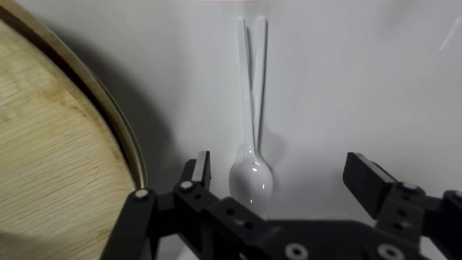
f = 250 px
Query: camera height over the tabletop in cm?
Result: 19.2
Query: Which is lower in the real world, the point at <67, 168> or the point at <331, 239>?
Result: point at <67, 168>
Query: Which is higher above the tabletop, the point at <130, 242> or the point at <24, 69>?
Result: point at <130, 242>
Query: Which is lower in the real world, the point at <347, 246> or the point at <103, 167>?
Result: point at <103, 167>
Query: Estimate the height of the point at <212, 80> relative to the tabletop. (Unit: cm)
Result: 0.0
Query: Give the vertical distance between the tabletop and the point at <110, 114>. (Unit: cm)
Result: 5.4
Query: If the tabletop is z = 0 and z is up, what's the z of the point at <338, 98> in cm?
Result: 0.0
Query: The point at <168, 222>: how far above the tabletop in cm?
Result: 10.8
